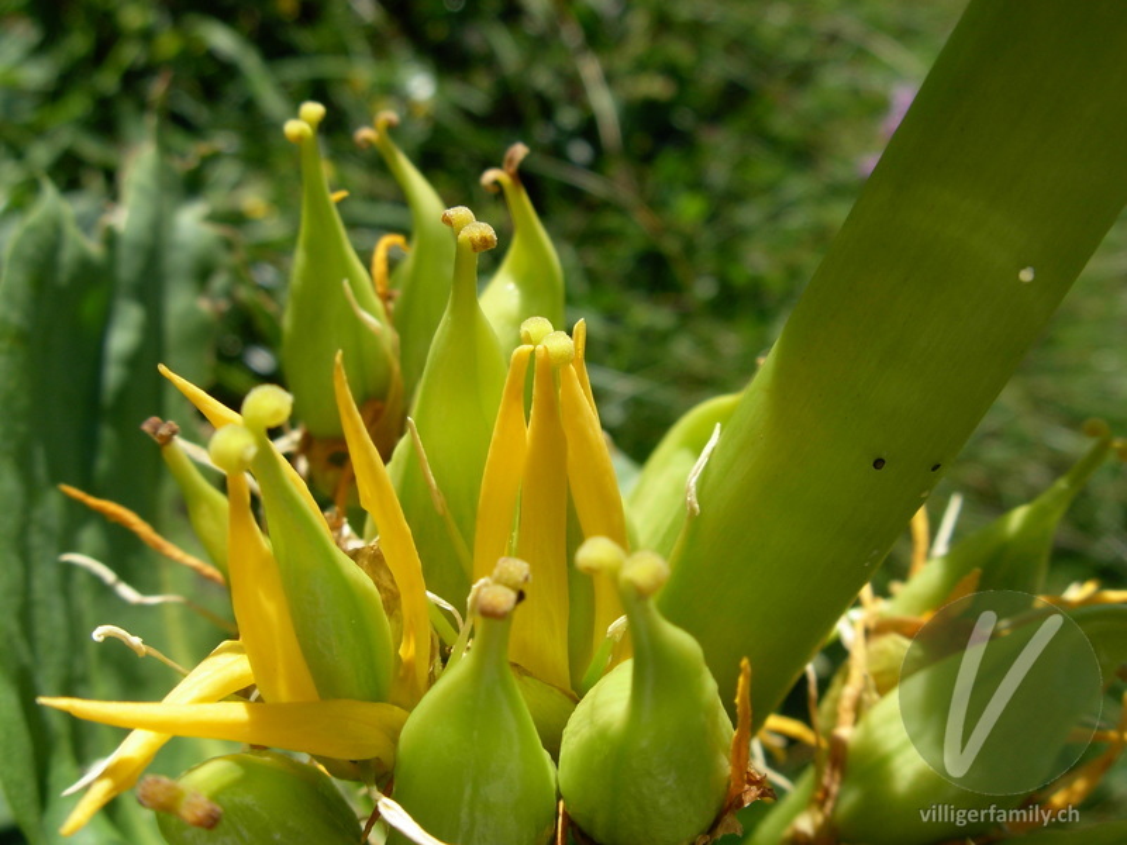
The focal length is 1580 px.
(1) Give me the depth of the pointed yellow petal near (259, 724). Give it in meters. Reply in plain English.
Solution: Seen from the camera, the pointed yellow petal near (259, 724) lies at a depth of 0.103 metres.
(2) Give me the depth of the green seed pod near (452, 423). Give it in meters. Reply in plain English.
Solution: Seen from the camera, the green seed pod near (452, 423) lies at a depth of 0.113 metres.
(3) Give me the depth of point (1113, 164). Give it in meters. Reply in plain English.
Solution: Seen from the camera, point (1113, 164) lies at a depth of 0.092 metres.
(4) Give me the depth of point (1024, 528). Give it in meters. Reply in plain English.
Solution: Seen from the camera, point (1024, 528) lies at a depth of 0.132 metres.
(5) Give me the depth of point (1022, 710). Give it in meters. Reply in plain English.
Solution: Seen from the camera, point (1022, 710) lies at a depth of 0.114 metres.
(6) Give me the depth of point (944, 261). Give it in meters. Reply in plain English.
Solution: Seen from the camera, point (944, 261) lies at a depth of 0.095 metres.
